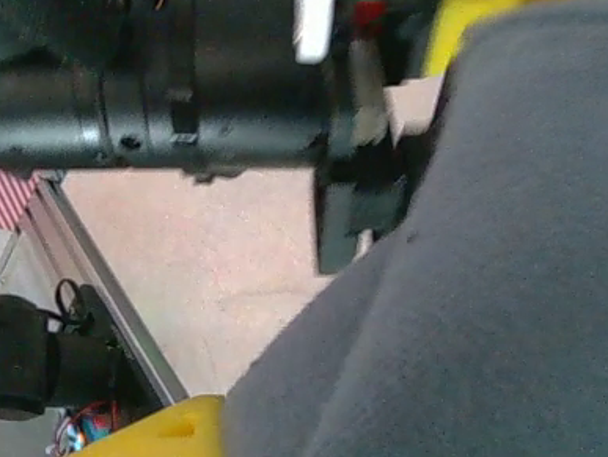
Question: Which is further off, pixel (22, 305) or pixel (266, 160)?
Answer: pixel (22, 305)

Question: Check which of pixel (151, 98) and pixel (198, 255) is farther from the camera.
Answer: pixel (198, 255)

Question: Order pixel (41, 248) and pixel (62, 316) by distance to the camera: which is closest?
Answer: pixel (62, 316)

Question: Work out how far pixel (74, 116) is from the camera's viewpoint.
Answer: about 149 mm

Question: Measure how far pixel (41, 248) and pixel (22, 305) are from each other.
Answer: about 242 mm

